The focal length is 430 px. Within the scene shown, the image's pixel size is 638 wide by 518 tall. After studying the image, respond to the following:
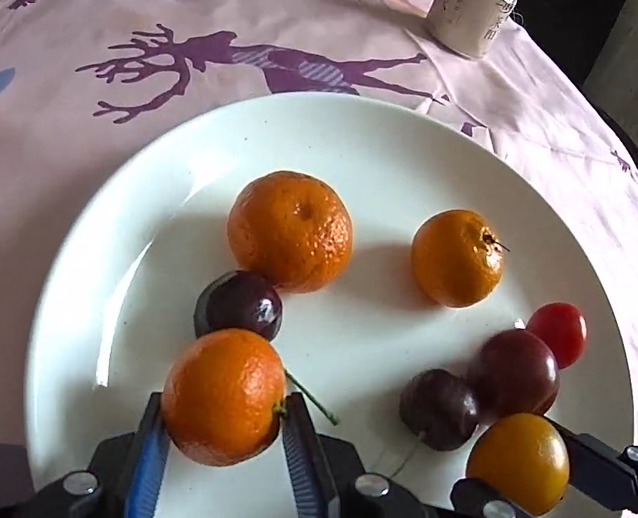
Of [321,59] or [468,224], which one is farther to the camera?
[321,59]

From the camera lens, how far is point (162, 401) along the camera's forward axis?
0.101m

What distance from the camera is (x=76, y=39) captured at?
223mm

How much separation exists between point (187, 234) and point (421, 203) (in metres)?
0.115

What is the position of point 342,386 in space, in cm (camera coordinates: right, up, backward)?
(1.0, -4.7, -15.5)

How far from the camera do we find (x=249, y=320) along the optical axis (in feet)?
0.441

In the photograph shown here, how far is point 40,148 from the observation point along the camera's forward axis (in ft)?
0.558

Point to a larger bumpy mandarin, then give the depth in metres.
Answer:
(290, 232), 0.142 metres

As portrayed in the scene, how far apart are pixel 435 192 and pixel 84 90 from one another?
19.4 cm

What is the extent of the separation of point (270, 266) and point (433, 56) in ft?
0.883

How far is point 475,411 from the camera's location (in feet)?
0.470

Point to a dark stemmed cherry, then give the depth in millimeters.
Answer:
[239, 306], 134 millimeters

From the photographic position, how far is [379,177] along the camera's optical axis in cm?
20.7

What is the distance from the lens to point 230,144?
17.1cm

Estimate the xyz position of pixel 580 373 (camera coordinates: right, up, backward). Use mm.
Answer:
(137, -53, -185)

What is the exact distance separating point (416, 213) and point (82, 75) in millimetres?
197

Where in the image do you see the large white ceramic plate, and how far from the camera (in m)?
(365, 144), 0.204 m

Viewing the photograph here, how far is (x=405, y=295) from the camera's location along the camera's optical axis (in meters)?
0.183

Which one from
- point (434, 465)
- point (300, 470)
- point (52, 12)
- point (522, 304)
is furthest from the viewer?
point (52, 12)

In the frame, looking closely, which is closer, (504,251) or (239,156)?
(239,156)
